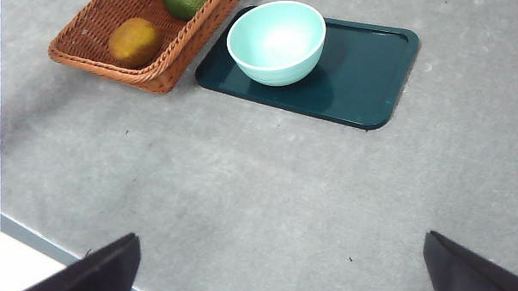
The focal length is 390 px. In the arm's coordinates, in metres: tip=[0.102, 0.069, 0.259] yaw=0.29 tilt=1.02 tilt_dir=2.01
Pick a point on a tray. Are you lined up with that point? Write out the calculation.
Tray: pixel (368, 66)
Where the gripper would land if it went straight down: below the picture
Gap right in the picture: about 0.057 m
Gap up in the picture: about 0.327 m
Picture right, in the arm's axes = (cos(yaw), sin(yaw)) = (cos(0.29), sin(0.29)) = (0.958, 0.286)
Picture up, in the arm's axes = (-sin(yaw), cos(yaw)) = (-0.286, 0.958)
Move = gap right * picture right + gap up * picture up = 0.057 * (0.958, 0.286) + 0.327 * (-0.286, 0.958) = (-0.039, 0.330) m
Goal = tip + move = (0.102, 0.069) + (-0.039, 0.330) = (0.063, 0.399) m
Distance to move = sqrt((-0.039)^2 + 0.330^2) = 0.332 m
Lined up (within 0.02 m)? 0.332 >= 0.02, so no
